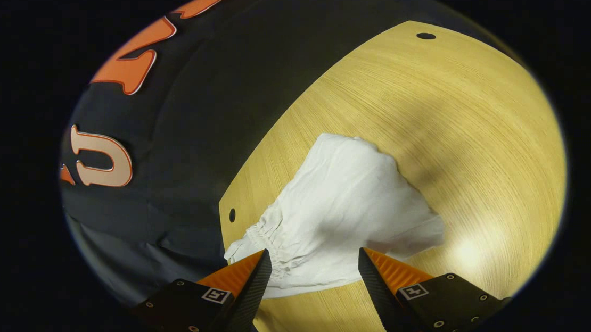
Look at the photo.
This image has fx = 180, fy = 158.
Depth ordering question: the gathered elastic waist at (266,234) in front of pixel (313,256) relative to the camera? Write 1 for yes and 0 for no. 0
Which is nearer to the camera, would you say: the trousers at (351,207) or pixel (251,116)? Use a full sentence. Looking at the trousers at (351,207) and pixel (251,116), the camera sits closer to the trousers at (351,207).
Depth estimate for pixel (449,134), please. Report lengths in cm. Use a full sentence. The depth of pixel (449,134) is 15.4 centimetres.
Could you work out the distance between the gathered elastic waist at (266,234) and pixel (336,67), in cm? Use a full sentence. Going straight from the gathered elastic waist at (266,234) to pixel (336,67) covers 48.8 centimetres.
